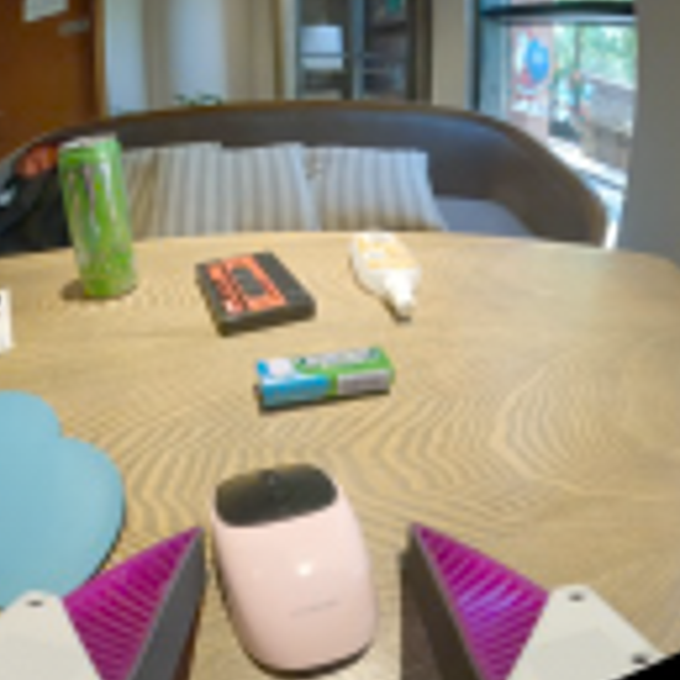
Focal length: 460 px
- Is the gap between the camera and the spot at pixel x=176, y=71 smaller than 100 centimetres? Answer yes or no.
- no
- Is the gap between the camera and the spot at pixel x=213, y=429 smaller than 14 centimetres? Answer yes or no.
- no
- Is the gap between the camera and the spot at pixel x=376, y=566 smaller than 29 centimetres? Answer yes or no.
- yes
